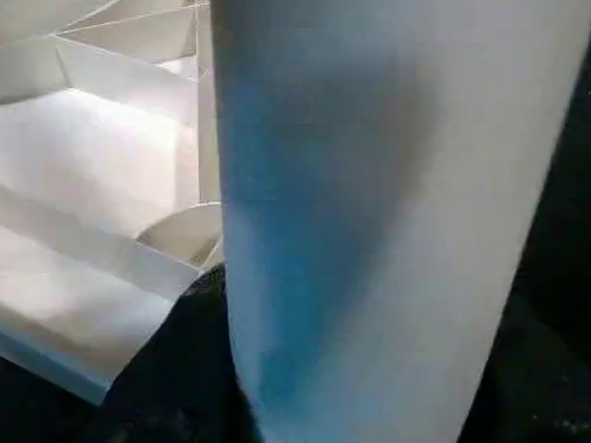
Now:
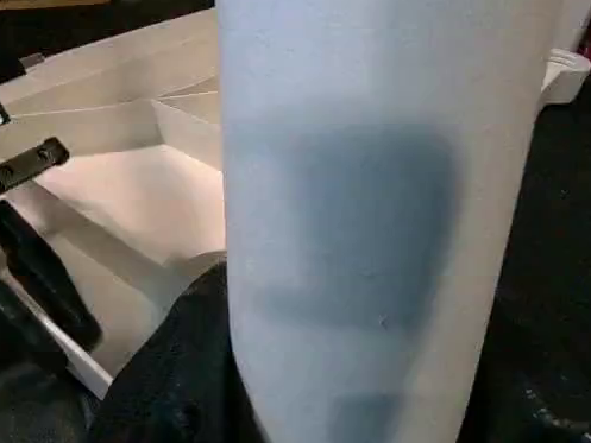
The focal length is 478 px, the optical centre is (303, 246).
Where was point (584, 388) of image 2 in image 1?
on the gripper
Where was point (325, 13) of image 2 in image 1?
out of view
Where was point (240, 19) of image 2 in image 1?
moved
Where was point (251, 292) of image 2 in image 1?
moved
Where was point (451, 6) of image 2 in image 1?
out of view
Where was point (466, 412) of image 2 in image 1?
on the gripper
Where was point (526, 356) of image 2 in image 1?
on the gripper
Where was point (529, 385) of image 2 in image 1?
on the gripper
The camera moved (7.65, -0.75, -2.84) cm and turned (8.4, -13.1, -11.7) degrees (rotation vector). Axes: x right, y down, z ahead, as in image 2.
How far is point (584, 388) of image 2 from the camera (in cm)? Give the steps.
In image 1: it moves with the camera, so can't triangulate
Estimated depth ~ 6.6 cm
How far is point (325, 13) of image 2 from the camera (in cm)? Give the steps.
In image 1: out of view, so can't triangulate
Estimated depth ~ 5.1 cm
